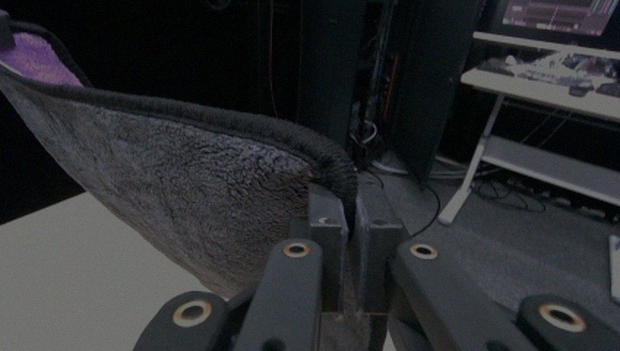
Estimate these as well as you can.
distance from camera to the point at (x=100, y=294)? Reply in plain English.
The estimated depth of the point at (x=100, y=294) from the camera is 40.8 cm.
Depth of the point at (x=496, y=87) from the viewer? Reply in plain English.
In this image, the depth of the point at (x=496, y=87) is roughly 134.6 cm.
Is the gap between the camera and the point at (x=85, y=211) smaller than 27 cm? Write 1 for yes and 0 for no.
0
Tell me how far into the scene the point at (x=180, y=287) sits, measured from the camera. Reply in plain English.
The photo places the point at (x=180, y=287) at a depth of 42.5 cm.
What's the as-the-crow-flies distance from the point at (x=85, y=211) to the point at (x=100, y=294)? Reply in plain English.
The point at (x=85, y=211) and the point at (x=100, y=294) sit about 19.5 cm from each other.
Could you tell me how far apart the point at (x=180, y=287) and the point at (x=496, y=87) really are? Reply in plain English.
distance from the point at (x=180, y=287) to the point at (x=496, y=87) is roughly 143.7 cm
